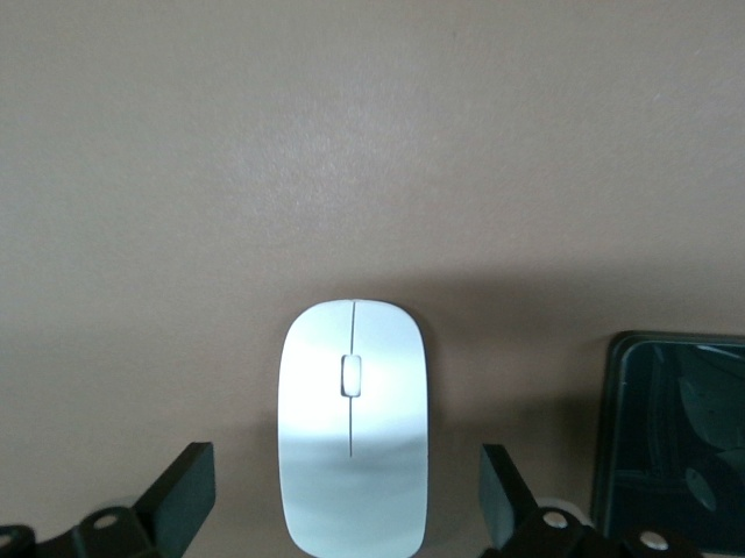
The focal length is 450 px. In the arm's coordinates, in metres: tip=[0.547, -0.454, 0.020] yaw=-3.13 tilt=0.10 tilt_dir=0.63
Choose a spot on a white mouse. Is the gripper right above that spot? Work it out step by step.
White mouse: pixel (350, 426)
Going straight down, the gripper lands at: (349, 450)
Gap right in the image ≈ 0.001 m
Gap up in the image ≈ 0.009 m
Image right, in the arm's axes = (cos(yaw), sin(yaw)) = (cos(-3.13), sin(-3.13)) = (-1.000, -0.012)
Image up, in the arm's axes = (-sin(yaw), cos(yaw)) = (0.012, -1.000)
Move = gap right · image right + gap up · image up = 0.001 · (-1.000, -0.012) + 0.009 · (0.012, -1.000) = (-0.001, -0.009) m
Target = tip + move = (0.547, -0.454) + (-0.001, -0.009) = (0.546, -0.463) m
Length of the move = √((-0.001)² + (-0.009)²) = 0.009 m
Lined up (within 0.02 m)? 0.009 < 0.02, so yes
